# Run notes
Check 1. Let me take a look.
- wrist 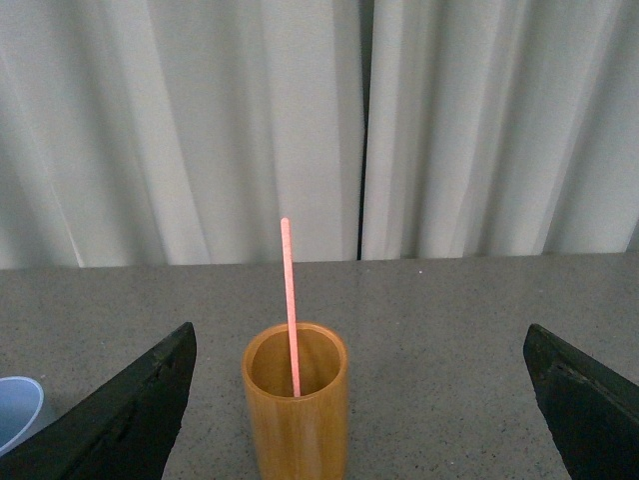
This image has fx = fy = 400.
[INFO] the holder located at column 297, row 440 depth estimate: 28.3 centimetres
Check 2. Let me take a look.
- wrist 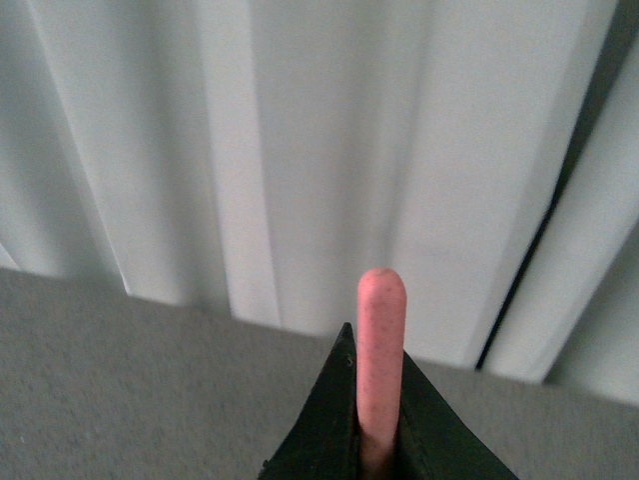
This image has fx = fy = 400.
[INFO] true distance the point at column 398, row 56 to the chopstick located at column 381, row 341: 30.2 centimetres
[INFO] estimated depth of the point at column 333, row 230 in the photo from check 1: 63.7 centimetres
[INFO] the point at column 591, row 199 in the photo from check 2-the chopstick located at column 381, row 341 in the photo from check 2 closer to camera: the chopstick located at column 381, row 341 in the photo from check 2
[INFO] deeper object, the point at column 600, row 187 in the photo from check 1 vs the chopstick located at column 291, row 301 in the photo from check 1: the point at column 600, row 187 in the photo from check 1
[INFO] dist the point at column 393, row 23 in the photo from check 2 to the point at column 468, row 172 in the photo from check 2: 12.9 centimetres
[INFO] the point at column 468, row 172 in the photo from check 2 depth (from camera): 32.0 centimetres
